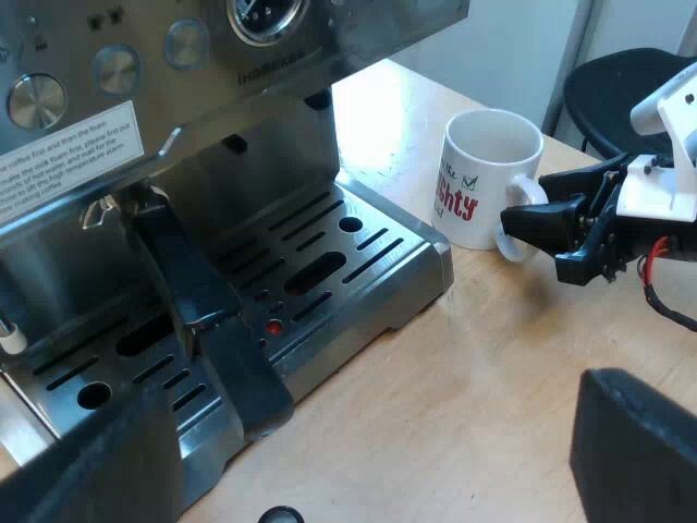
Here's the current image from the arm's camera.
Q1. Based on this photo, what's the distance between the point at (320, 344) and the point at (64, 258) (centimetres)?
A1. 16.2 cm.

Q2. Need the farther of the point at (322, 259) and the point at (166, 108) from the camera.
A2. The point at (322, 259).

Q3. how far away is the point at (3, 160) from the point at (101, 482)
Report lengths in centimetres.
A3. 16.3 cm.

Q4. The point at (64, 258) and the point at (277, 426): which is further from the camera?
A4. The point at (64, 258).

